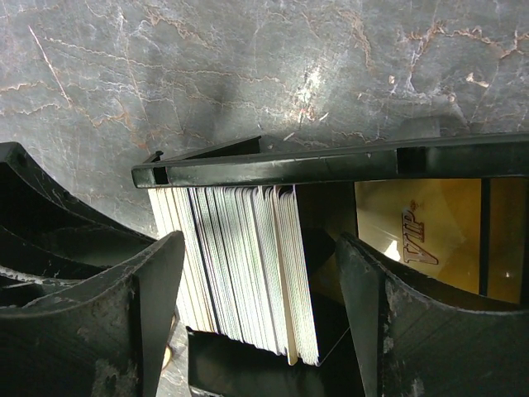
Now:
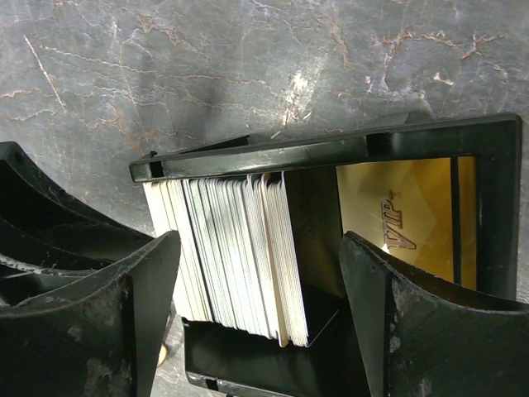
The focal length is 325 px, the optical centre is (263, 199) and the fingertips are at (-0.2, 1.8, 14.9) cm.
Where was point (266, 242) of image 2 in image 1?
[277, 255]
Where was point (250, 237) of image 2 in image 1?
[260, 249]
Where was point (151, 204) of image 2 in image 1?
[156, 211]
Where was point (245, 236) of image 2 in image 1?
[254, 248]
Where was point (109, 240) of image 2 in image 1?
[114, 243]
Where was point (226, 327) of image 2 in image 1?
[232, 339]
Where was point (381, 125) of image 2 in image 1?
[412, 136]
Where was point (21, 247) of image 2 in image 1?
[21, 257]
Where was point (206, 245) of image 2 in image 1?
[212, 254]
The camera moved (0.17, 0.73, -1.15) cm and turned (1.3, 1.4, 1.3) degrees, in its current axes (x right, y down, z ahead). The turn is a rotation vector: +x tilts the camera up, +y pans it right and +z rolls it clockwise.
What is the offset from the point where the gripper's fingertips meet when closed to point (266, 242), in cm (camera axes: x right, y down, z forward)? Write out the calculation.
Same point in image 1: (277, 255)
Lens distortion: small
Corrected for the turn = (277, 255) rotated by (-1.3, -1.4, -1.3) degrees = (270, 262)
Parallax in y = 262 - 242 = 20 px
Pixels from centre = 262 - 199 = 63 px
Depth = (focal length * move down - pixels from centre * move ahead) / parallax = (325 * 0.73 - 63 * (-1.15)) / 20 = (237.25 - (-72.45)) / 20 = 309.7 / 20 = 15.5 cm
Right of the camera = (x - centre x) * depth / focal length = (266 - 263) * 15.5 / 325 = 0.1 cm
Down from the camera = (y - centre y) * depth / focal length = (242 - 199) * 15.5 / 325 = 2.1 cm
From the fingertips = (right, down, depth) - fingertips = (0.1, 2.1, 15.5) - (-0.2, 1.8, 14.9) = (0.3, 0.3, 0.6) cm
Is that point where the fingertips would close? yes
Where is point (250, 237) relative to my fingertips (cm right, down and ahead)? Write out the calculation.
Same point in image 1: (260, 249)
Lens distortion: small
Corrected for the turn = (260, 249) rotated by (-1.3, -1.4, -1.3) degrees = (253, 257)
Parallax in y = 257 - 237 = 20 px
Pixels from centre = 257 - 199 = 58 px
Depth = (focal length * move down - pixels from centre * move ahead) / parallax = (325 * 0.73 - 58 * (-1.15)) / 20 = (237.25 - (-66.7)) / 20 = 303.95 / 20 = 15.2 cm
Right of the camera = (x - centre x) * depth / focal length = (250 - 263) * 15.2 / 325 = -0.6 cm
Down from the camera = (y - centre y) * depth / focal length = (237 - 199) * 15.2 / 325 = 1.8 cm
From the fingertips = (right, down, depth) - fingertips = (-0.6, 1.8, 15.2) - (-0.2, 1.8, 14.9) = (-0.4, 0.0, 0.3) cm
Is that point where the fingertips would close? yes
